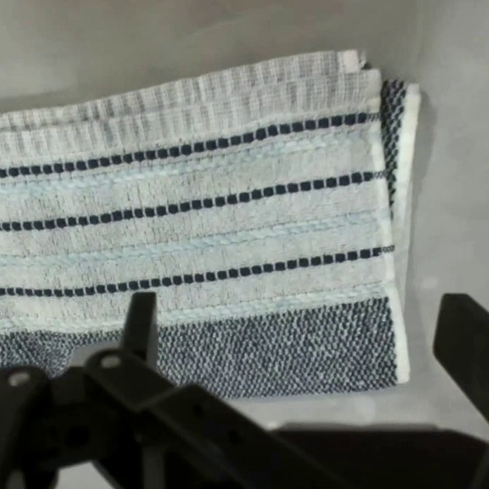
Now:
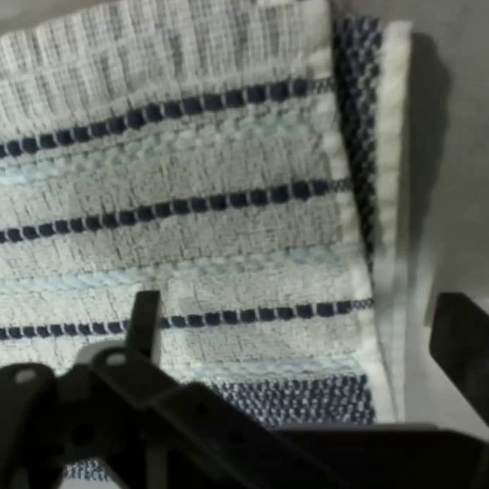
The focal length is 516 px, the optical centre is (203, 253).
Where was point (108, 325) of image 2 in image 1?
[217, 273]
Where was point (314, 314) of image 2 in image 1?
[358, 257]
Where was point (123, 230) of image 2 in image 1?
[241, 205]
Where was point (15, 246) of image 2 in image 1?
[161, 218]
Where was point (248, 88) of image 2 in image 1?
[332, 117]
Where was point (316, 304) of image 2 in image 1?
[360, 250]
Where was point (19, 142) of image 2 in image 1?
[179, 147]
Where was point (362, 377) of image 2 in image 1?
[385, 298]
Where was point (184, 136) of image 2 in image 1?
[289, 145]
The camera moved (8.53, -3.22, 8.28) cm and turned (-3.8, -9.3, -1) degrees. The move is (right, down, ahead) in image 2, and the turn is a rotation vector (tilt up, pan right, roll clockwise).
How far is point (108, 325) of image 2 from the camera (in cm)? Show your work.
In image 1: (217, 273)
Lens distortion: small
Corrected for the turn = (217, 273) rotated by (3.8, 9.3, 1) degrees = (302, 240)
Parallax in x = 302 - 108 = 194 px
Pixels from centre = 302 - 203 = 99 px
Depth = (focal length × move right - pixels from centre × move ahead) / parallax = (516 × 8.53 - 99 × 8.28) / 194 = (4401.48 - 819.72) / 194 = 3581.76 / 194 = 18.5 cm
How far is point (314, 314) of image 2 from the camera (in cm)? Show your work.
In image 1: (358, 257)
Lens distortion: small
Corrected for the turn = (358, 257) rotated by (3.8, 9.3, 1) degrees = (455, 225)
Parallax in x = 455 - 314 = 141 px
Pixels from centre = 455 - 203 = 252 px
Depth = (focal length × move right - pixels from centre × move ahead) / parallax = (516 × 8.53 - 252 × 8.28) / 141 = (4401.48 - 2086.56) / 141 = 2314.92 / 141 = 16.4 cm
